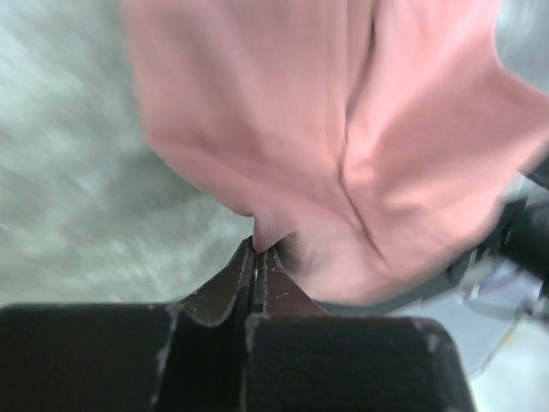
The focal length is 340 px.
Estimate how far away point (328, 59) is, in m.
0.178
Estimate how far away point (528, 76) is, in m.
0.271
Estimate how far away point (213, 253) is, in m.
0.211
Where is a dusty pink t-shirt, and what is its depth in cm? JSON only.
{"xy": [364, 126], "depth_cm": 20.8}
